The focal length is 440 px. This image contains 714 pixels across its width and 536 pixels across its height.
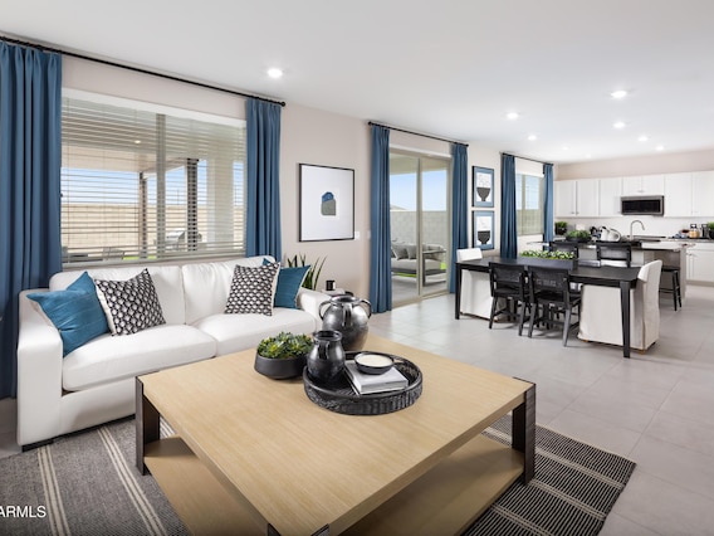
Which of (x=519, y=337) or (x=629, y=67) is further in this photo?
(x=519, y=337)

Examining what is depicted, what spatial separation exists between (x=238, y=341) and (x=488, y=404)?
1.99 metres

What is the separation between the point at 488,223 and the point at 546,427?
576 cm

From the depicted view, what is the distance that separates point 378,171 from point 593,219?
636 centimetres

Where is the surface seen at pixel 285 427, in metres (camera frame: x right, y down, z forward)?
(-0.28, 0.62, 1.72)

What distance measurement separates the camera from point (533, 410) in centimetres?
208

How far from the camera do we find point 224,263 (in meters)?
4.06

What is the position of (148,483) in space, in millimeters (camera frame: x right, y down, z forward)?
(-984, 1020, 2093)

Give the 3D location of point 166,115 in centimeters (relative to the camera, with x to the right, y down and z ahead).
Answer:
(-171, -137, 397)

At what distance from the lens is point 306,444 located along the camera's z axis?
1.59 metres

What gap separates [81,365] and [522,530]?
243 cm

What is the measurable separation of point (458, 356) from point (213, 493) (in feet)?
8.69

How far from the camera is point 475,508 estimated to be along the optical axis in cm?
180

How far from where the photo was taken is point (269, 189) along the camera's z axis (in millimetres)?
4572

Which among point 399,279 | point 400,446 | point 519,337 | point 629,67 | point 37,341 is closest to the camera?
point 400,446

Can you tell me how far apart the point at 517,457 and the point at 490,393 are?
0.42m

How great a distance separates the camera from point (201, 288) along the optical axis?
3769mm

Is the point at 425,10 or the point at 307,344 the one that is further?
the point at 425,10

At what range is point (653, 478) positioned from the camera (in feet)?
6.95

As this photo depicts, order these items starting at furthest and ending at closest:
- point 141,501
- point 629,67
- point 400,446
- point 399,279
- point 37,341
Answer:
1. point 399,279
2. point 629,67
3. point 37,341
4. point 141,501
5. point 400,446

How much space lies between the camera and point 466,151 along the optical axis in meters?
7.35

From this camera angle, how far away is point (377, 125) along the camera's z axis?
18.8 feet

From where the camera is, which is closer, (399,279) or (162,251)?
(162,251)
